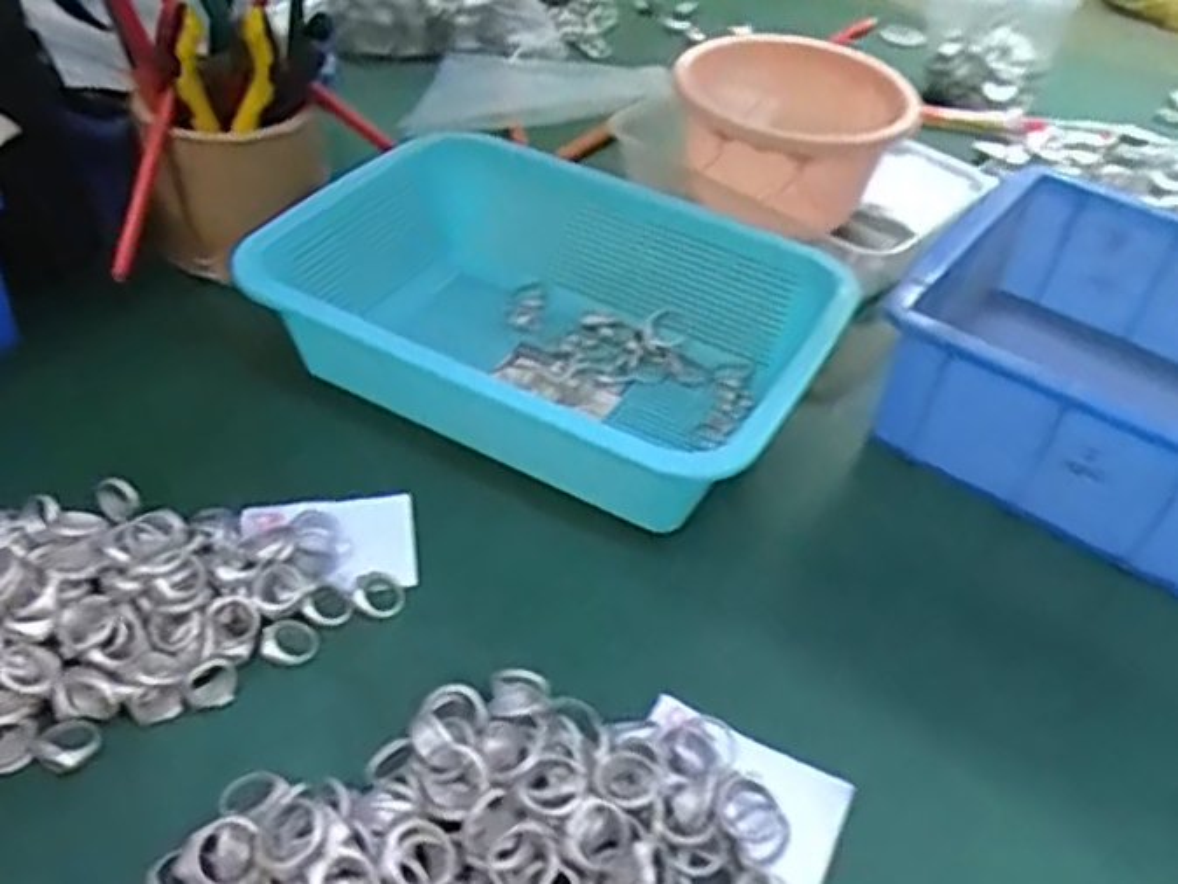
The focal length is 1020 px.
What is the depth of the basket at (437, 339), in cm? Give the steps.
Edge pixels: (293, 207), (783, 426)
Actual size ~ 27.9 cm
Size in the image = sqrt((783 - 293)**2 + (426 - 207)**2) = 537 px
Distance = focal length * actual size / size in the image = 1020 * 27.9 / 537 = 53.0 cm
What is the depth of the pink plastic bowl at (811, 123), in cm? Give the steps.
Edge pixels: (681, 122), (919, 122)
Actual size ~ 15.6 cm
Size in the image = 919 - 681 = 238 px
Distance = focal length * actual size / size in the image = 1020 * 15.6 / 238 = 66.9 cm
